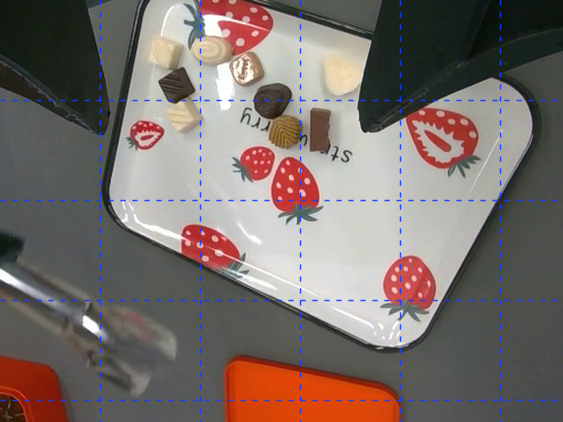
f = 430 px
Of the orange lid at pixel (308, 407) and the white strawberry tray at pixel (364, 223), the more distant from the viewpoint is the orange lid.
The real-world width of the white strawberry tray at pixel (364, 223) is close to 352mm.
